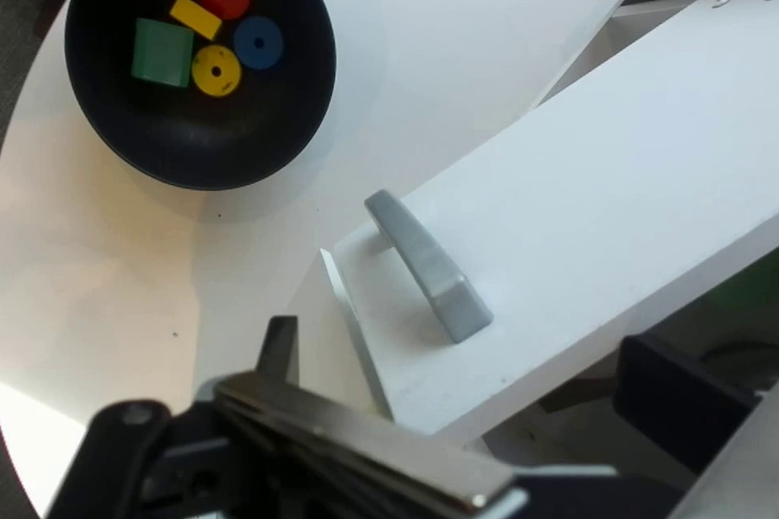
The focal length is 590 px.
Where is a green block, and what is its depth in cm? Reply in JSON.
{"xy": [162, 53], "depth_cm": 40.2}
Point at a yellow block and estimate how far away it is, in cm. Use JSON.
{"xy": [195, 17], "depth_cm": 39.9}
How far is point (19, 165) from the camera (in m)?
0.44
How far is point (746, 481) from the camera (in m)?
0.09
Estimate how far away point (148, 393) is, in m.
0.53
